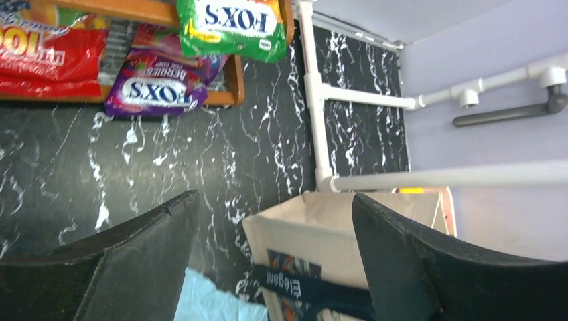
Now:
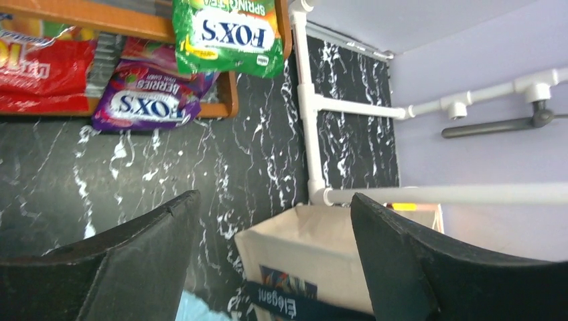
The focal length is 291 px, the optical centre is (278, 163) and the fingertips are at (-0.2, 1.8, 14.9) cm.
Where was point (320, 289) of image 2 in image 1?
[324, 269]
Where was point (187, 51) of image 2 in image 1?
[191, 34]
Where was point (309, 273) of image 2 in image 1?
[313, 255]
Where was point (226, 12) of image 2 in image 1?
out of view
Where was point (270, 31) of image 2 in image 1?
[272, 16]
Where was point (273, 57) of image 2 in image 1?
[276, 42]
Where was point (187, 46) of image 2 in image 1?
[190, 30]
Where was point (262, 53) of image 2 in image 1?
[265, 38]
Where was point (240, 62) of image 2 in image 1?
[243, 46]
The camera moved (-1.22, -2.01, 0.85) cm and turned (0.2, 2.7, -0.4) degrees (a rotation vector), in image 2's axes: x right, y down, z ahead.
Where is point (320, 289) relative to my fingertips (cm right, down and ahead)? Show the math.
Match in image 1: (324, 269)
Lens distortion: small
With the camera's turn undone = (324, 269) rotated by (-0.2, -2.7, 0.4) degrees = (309, 270)
Parallax in y = 270 - 289 = -19 px
Pixels from centre = 270 - 163 = 107 px
Depth = (focal length * move down - pixels from centre * move ahead) / parallax = (291 * (-2.01) - 107 * 0.85) / (-19) = (-584.91 - 90.95) / (-19) = -675.86 / (-19) = 35.6 cm
Right of the camera ≈ 5.1 cm
Down from the camera ≈ 15.6 cm
Offset = (right, down, depth) - fingertips = (5.1, 15.6, 35.6) - (-0.2, 1.8, 14.9) = (5.3, 13.8, 20.7) cm
Between the fingers? no
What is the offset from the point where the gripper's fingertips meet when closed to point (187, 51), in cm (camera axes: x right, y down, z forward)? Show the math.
Match in image 1: (191, 34)
Lens distortion: small
With the camera's turn undone = (191, 34) rotated by (-0.2, -2.7, 0.4) degrees = (177, 33)
Parallax in y = 33 - 51 = -18 px
Pixels from centre = 33 - 163 = -130 px
Depth = (focal length * move down - pixels from centre * move ahead) / parallax = (291 * (-2.01) - (-130) * 0.85) / (-18) = (-584.91 - (-110.5)) / (-18) = -474.41 / (-18) = 26.4 cm
Right of the camera = (x - centre x) * depth / focal length = (187 - 278) * 26.4 / 291 = -8.3 cm
Down from the camera = (y - centre y) * depth / focal length = (51 - 163) * 26.4 / 291 = -10.2 cm
Offset = (right, down, depth) - fingertips = (-8.3, -10.2, 26.4) - (-0.2, 1.8, 14.9) = (-8.1, -12.0, 11.5) cm
Between the fingers? no
